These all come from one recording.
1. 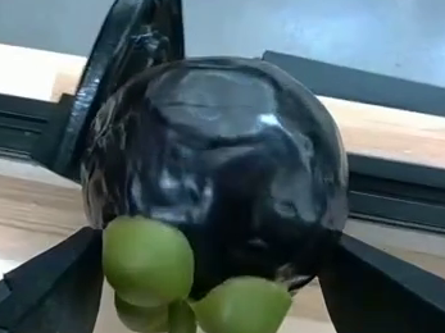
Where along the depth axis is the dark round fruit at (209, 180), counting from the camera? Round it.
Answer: approximately 8cm
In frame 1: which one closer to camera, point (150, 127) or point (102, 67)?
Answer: point (150, 127)
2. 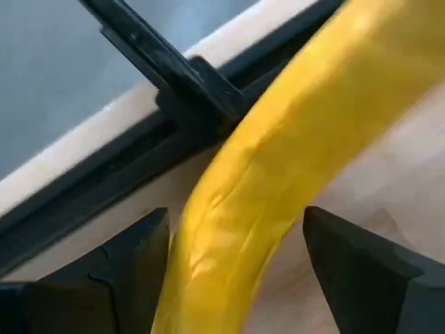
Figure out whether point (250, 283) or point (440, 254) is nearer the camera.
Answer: point (250, 283)
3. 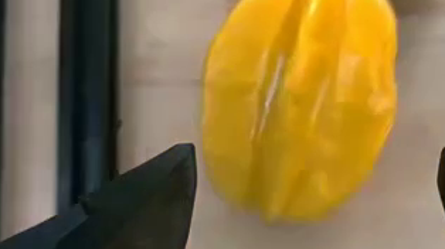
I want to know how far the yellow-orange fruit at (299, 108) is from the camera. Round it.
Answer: approximately 16cm
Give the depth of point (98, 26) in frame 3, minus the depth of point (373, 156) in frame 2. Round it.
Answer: 8cm
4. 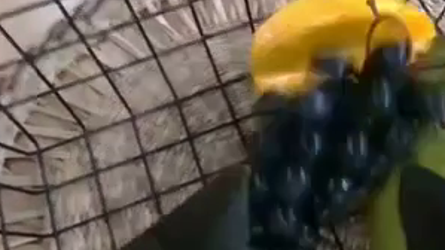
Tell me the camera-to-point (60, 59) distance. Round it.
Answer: approximately 33cm
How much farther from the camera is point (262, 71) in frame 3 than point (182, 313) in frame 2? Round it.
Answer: 7cm
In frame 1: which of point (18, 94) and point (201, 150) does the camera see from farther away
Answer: point (18, 94)
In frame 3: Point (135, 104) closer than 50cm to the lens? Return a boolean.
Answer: true
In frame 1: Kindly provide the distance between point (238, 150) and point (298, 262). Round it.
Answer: approximately 3cm
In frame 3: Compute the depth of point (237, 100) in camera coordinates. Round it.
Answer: approximately 17cm
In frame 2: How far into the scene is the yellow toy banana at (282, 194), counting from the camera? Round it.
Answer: approximately 10cm
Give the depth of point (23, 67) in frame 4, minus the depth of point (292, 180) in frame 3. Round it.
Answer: 16cm
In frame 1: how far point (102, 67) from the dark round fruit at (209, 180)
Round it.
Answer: approximately 6cm
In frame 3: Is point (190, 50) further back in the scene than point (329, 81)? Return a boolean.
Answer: true
